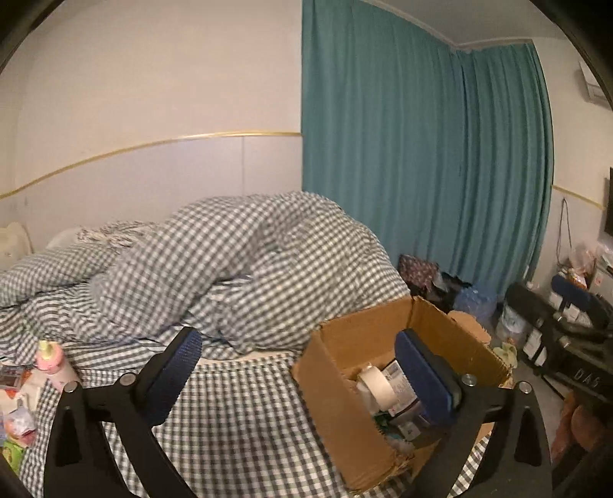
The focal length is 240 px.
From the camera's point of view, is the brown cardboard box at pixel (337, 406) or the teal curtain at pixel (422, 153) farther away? The teal curtain
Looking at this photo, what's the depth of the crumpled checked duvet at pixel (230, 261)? 46.0 cm
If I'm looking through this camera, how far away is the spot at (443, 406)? 6.3 cm
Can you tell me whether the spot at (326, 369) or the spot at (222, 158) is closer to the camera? The spot at (326, 369)
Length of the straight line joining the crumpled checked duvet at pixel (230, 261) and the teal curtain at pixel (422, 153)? 175.5 cm
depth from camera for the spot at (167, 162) 102.6 cm
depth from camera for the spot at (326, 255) 53.6 cm
